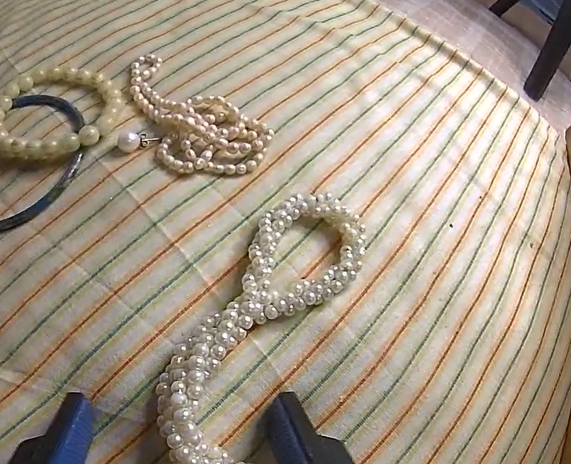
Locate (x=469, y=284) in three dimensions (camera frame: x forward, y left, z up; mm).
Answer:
(152, -73, -18)

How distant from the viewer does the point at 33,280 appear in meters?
0.116

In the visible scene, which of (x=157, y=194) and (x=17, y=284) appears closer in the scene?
(x=17, y=284)

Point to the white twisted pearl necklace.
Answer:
[277,265]

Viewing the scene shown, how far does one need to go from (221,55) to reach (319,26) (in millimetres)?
66

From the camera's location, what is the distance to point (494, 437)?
125mm

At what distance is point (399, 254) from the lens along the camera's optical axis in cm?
15.1

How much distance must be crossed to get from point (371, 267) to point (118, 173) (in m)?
0.096

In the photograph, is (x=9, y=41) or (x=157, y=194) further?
(x=9, y=41)

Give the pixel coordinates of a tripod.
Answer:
(561, 13)

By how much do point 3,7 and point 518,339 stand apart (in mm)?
318

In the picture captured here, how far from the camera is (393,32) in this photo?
0.235 metres

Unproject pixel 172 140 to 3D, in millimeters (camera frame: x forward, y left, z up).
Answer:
(152, 41, 35)

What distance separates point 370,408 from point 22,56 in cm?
21.6

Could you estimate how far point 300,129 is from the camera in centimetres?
17.1

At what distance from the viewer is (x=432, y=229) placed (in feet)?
0.527

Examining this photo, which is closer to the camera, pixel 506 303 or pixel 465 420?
pixel 465 420

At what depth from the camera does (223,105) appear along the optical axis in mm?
162

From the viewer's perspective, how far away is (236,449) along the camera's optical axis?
107 millimetres
